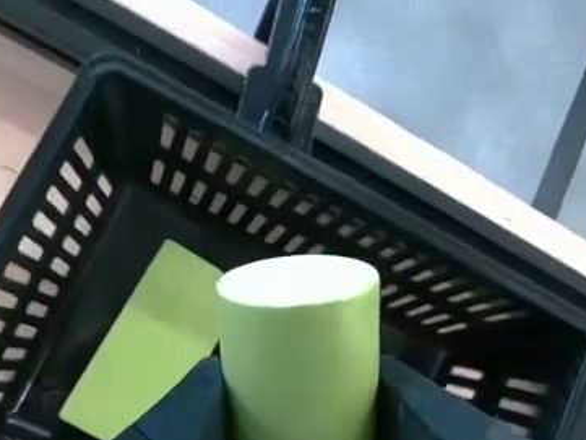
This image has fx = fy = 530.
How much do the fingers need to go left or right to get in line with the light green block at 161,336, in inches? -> Just about 1.4 inches left.
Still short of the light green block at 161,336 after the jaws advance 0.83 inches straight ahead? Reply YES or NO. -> YES
